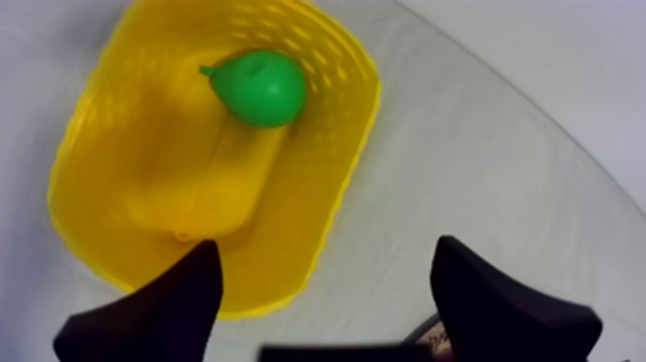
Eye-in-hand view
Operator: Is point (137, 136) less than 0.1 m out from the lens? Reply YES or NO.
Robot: NO.
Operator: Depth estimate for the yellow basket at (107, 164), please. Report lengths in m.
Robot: 0.250 m.
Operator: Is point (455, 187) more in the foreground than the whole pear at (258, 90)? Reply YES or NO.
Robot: NO.
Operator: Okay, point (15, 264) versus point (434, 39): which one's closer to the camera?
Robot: Point (15, 264).
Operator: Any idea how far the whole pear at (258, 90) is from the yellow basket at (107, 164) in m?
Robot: 0.130 m.
